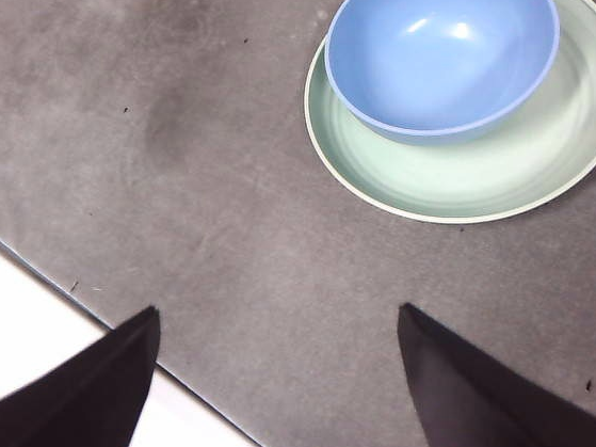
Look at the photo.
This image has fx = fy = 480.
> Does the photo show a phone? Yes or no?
no
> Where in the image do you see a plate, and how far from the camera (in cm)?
column 462, row 170, 31.9 cm
